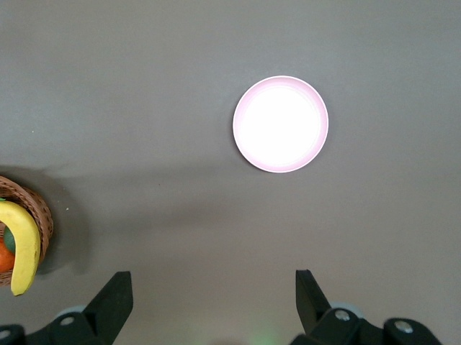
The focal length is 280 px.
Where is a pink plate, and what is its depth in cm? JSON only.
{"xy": [280, 124], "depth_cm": 58.8}
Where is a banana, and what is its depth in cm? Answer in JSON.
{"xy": [23, 248], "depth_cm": 52.3}
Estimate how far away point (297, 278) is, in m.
0.15
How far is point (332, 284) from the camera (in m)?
0.67
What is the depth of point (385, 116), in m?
0.59
